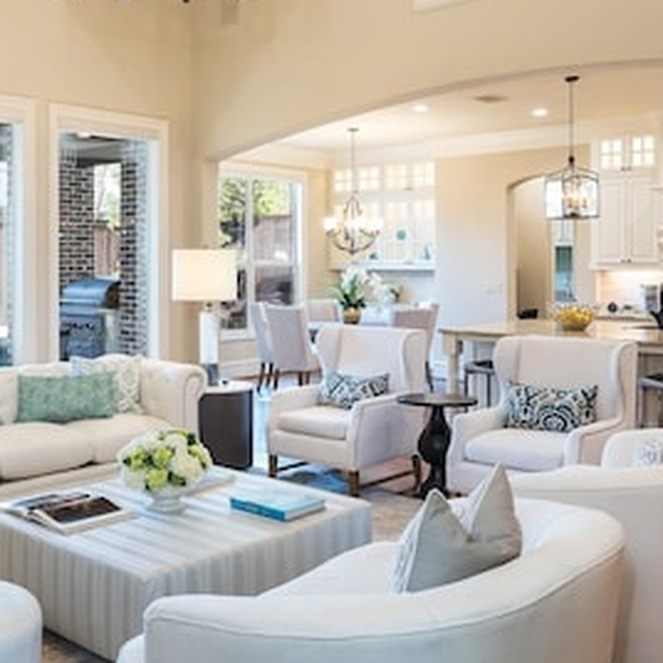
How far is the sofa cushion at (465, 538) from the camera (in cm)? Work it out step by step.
Endpoints: (393, 571), (520, 526)
Physical span ~ 30.4 cm
Span in the image = sqrt((520 - 393)**2 + (571 - 526)**2) = 135 px
Focal length ~ 890 px
Distance = focal length * physical span / span in the image = 890 * 30.4 / 135 = 200.4 cm
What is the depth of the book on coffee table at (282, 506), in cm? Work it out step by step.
Endpoints: (228, 502), (325, 507)
Physical span ~ 38.4 cm
Span in the image = sqrt((325 - 228)**2 + (507 - 502)**2) = 97 px
Distance = focal length * physical span / span in the image = 890 * 38.4 / 97 = 352.3 cm
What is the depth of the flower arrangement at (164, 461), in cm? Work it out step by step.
Endpoints: (117, 461), (212, 461)
Physical span ~ 37.7 cm
Span in the image = 212 - 117 = 95 px
Distance = focal length * physical span / span in the image = 890 * 37.7 / 95 = 353.2 cm
